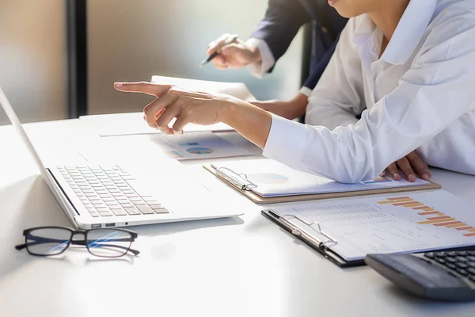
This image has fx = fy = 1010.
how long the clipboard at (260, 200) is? 0.34 m
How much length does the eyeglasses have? 0.13 m
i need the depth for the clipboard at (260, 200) 1.35 m
